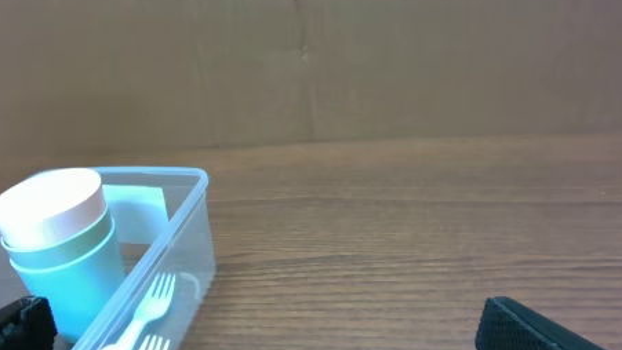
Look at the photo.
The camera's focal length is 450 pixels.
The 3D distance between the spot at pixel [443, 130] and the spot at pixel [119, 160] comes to 47.3 cm.
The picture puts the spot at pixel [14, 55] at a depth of 63.1 cm.
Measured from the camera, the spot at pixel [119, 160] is 66.2 cm away.
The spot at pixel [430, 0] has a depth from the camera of 53.5 cm.
